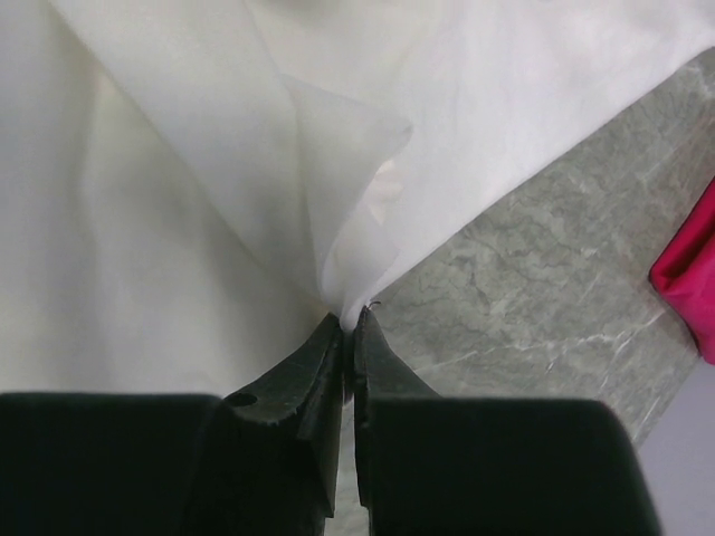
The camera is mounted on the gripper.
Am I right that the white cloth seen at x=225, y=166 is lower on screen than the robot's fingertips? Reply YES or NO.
NO

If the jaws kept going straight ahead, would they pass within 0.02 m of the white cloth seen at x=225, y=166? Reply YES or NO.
NO

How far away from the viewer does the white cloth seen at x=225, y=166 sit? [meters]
approximately 0.130 m

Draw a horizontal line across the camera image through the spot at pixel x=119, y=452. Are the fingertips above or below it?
above

